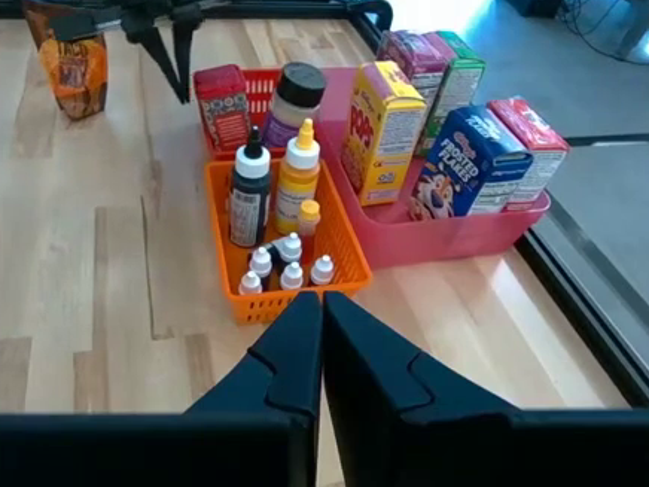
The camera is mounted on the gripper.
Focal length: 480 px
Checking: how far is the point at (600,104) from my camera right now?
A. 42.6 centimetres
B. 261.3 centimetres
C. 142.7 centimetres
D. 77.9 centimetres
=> B. 261.3 centimetres
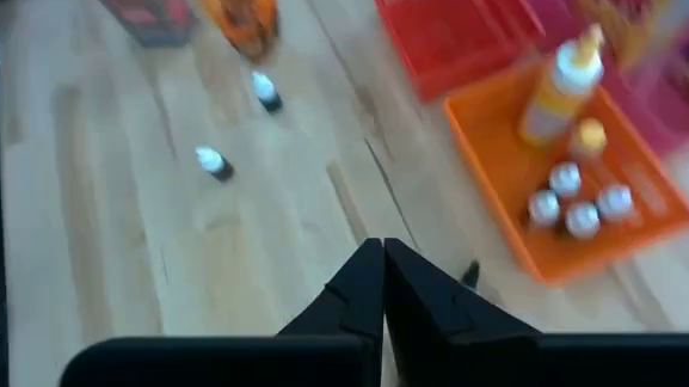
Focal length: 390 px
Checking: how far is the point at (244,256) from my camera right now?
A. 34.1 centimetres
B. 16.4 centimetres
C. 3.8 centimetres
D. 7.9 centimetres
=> A. 34.1 centimetres
